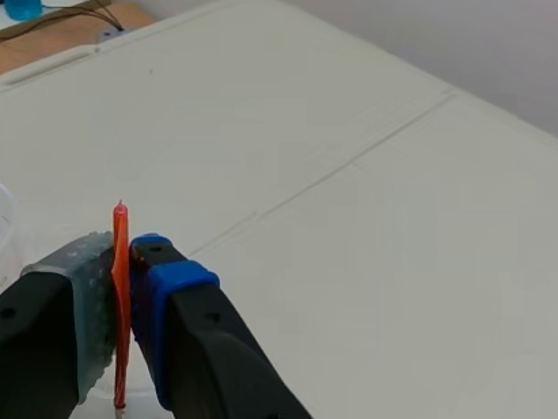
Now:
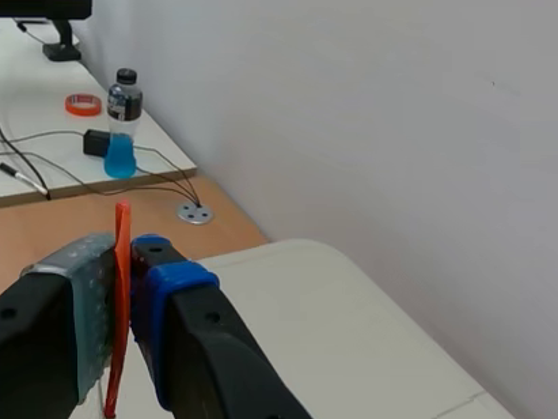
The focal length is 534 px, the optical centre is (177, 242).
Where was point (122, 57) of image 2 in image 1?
out of view
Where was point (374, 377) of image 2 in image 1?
[338, 100]
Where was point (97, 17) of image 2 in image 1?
out of view
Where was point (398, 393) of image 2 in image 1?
[368, 109]
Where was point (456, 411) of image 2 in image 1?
[433, 112]
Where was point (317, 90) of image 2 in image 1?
out of view
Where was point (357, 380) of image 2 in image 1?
[321, 106]
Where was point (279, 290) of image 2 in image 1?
[217, 44]
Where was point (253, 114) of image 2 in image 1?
out of view
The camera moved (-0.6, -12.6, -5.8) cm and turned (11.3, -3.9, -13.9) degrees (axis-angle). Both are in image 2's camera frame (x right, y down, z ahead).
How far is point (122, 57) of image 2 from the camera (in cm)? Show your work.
Match in image 1: out of view, so can't triangulate
Estimated depth ≈ 147.9 cm
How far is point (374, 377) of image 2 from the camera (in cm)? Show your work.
Match in image 1: (338, 100)
Lens distortion: small
Corrected for the turn = (338, 100) rotated by (-11.3, 3.9, 13.9) degrees = (391, 252)
Parallax in y = 252 - 377 = -125 px
Pixels from centre = 252 - 242 = 10 px
Depth = (focal length · move down - pixels from centre · move ahead) / parallax = (534 · (-12.6) - 10 · (-5.8)) / (-125) = (-6728.4 - (-58)) / (-125) = -6670.4 / (-125) = 53.4 cm
